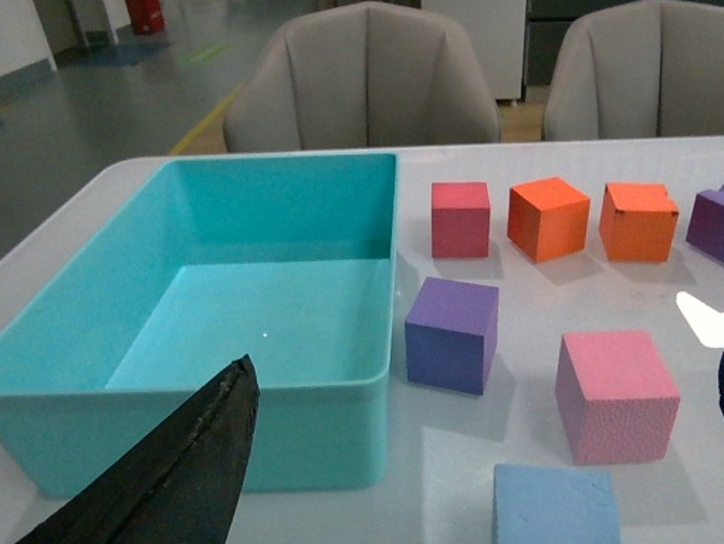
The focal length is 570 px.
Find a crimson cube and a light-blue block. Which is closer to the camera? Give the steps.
Crimson cube: at (460, 219), depth ≈ 56.0 cm
Light-blue block: at (557, 516), depth ≈ 27.5 cm
Depths: 27.5 < 56.0
Closer: light-blue block
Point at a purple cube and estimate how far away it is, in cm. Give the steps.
Location: (450, 334)
Edges: (442, 388), (458, 281)
Size in the image = √((458 − 442)² + (388 − 281)²) = 108 px
Physical size ≈ 8.1 cm
Depth = focal length × physical size ÷ size in the image = 570 × 8.1 ÷ 108 = 42.8 cm
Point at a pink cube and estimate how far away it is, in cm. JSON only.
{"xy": [616, 395], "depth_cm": 34.0}
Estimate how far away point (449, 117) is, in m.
0.97
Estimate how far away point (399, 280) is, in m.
0.56
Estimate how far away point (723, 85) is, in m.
1.00
